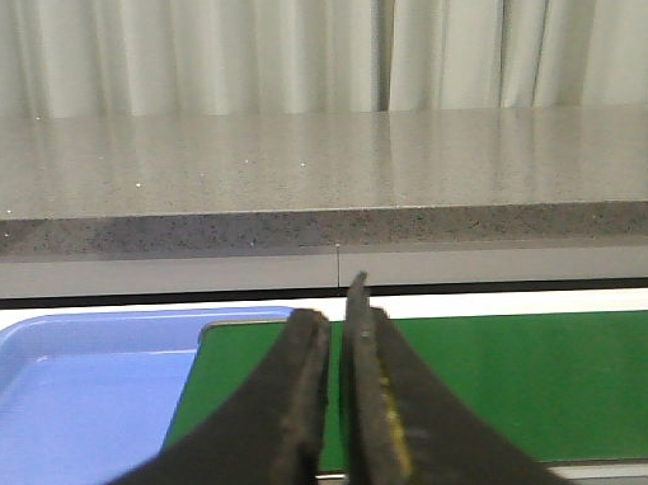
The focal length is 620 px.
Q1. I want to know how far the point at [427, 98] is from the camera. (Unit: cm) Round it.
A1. 117 cm.

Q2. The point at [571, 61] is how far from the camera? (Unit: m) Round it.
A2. 1.15 m.

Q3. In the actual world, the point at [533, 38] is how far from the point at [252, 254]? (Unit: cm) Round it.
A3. 77 cm.

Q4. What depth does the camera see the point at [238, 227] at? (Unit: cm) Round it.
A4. 61 cm.

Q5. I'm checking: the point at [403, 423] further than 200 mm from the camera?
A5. No.

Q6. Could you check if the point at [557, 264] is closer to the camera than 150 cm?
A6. Yes.

